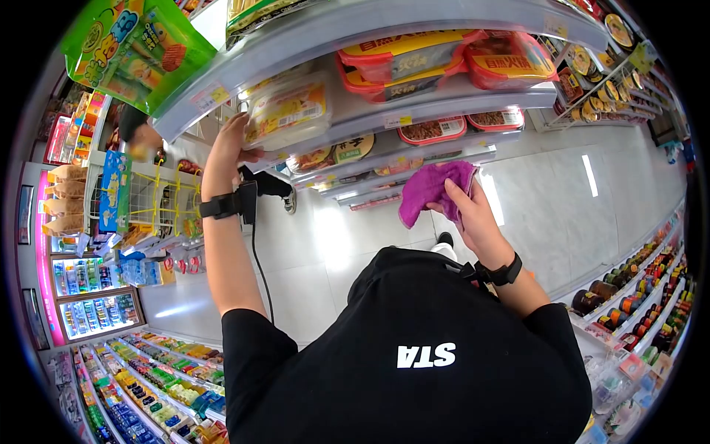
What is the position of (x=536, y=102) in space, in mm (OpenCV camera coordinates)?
(385, -259, 314)

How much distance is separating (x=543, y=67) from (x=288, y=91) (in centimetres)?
46.6

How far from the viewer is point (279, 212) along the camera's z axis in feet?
4.975

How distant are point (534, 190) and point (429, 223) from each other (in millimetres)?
796

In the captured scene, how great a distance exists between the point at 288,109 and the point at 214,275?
0.297 metres

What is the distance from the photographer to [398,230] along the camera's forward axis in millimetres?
1354

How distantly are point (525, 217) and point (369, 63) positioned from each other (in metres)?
1.439

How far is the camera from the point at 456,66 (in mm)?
258

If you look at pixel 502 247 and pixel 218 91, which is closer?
pixel 218 91

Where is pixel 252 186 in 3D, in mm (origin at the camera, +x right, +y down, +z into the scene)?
(-169, -62, 343)

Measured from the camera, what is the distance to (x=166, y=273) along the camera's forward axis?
169.9cm

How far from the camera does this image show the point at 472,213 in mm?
284

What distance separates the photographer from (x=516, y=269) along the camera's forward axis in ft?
0.961

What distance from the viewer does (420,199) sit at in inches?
13.90

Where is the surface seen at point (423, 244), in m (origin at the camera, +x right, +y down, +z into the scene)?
(0.411, 0.123, 1.338)

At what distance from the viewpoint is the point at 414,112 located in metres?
0.361

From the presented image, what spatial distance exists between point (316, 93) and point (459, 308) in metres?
0.376

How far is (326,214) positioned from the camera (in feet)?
5.321

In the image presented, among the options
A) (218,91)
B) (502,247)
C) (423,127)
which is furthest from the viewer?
(423,127)

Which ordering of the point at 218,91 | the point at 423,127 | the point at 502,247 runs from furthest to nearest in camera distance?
the point at 423,127 → the point at 502,247 → the point at 218,91

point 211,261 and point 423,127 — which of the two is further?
point 423,127

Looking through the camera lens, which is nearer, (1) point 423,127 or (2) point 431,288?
(2) point 431,288

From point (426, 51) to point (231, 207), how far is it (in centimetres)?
35.9
